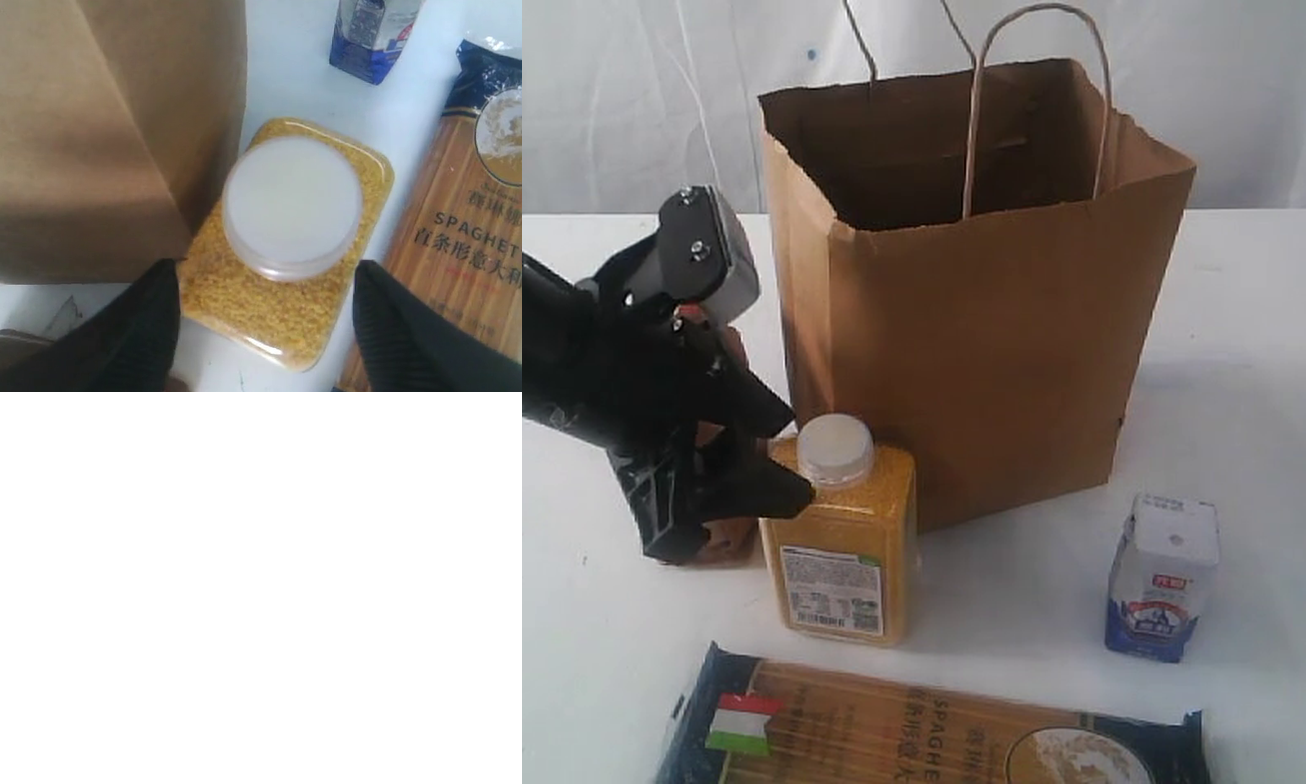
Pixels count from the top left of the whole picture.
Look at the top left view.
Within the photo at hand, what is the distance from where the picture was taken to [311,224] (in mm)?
116

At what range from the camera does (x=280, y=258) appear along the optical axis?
113 millimetres

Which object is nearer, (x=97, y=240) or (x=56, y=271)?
(x=97, y=240)

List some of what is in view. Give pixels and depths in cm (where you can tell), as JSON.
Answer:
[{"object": "bag", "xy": [104, 137]}, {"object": "spaghetti pack", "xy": [475, 231], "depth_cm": 23.8}, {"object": "cap", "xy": [293, 206], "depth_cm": 11.8}]

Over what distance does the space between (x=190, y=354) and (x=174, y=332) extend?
0.134m

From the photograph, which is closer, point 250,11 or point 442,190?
point 442,190

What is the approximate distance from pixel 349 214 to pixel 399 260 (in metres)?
0.139

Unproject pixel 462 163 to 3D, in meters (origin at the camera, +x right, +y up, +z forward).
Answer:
(0.124, 0.020, 0.255)

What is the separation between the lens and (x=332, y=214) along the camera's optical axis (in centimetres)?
11.7

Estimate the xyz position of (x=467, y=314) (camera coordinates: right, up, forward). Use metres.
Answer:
(0.109, -0.062, 0.224)

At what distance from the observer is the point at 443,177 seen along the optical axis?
0.255 metres

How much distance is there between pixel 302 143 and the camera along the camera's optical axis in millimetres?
125

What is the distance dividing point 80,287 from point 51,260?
6.4cm

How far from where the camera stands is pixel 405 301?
0.305 ft

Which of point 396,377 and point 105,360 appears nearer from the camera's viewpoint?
point 105,360

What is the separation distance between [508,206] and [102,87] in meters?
0.241

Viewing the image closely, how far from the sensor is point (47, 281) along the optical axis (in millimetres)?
252

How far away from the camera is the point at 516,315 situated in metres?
0.227
